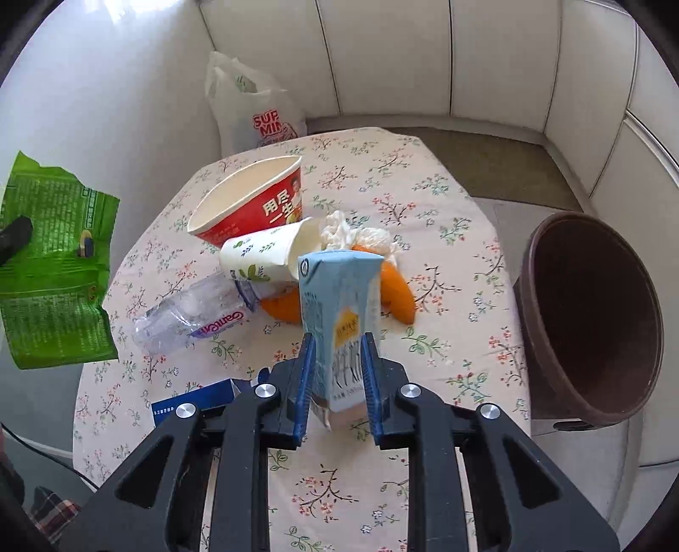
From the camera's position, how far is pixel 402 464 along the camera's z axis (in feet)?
0.566

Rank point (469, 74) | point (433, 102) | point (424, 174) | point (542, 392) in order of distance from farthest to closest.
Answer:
1. point (433, 102)
2. point (469, 74)
3. point (424, 174)
4. point (542, 392)

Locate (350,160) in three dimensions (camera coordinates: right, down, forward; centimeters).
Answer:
(1.7, -18.7, 38.9)

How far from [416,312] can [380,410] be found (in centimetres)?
18.0

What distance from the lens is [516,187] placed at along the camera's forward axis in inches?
25.64

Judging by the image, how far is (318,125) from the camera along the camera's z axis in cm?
91.7

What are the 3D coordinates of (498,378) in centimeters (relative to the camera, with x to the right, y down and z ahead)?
(14.4, 9.2, 19.2)

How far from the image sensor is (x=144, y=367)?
10.06 inches

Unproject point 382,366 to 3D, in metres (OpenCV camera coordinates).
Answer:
(0.017, 0.035, 0.098)

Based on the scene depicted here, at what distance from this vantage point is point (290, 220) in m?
0.287

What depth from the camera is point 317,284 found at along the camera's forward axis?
139mm

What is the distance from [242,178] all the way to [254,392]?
0.259 metres

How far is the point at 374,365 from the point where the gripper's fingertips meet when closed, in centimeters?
3.4

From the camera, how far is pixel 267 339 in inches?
10.01

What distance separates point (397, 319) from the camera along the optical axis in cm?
24.3

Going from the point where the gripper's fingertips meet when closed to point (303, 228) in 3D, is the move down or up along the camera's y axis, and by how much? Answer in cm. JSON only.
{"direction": "up", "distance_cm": 7.7}

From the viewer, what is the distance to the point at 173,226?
39.6 centimetres

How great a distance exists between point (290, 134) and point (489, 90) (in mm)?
734

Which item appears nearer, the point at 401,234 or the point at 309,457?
the point at 309,457

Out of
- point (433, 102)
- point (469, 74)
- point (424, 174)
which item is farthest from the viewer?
point (433, 102)

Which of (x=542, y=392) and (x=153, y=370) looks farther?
(x=153, y=370)

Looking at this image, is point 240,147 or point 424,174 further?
point 240,147

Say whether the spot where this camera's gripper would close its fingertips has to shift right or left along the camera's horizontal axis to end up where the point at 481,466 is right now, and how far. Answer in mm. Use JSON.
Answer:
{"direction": "right", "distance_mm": 40}

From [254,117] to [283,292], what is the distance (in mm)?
715

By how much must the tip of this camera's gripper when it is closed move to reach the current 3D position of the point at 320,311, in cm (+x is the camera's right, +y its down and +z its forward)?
(-1.1, -1.8, 1.0)

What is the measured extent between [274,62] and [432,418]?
3.375 ft

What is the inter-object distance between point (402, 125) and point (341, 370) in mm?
1000
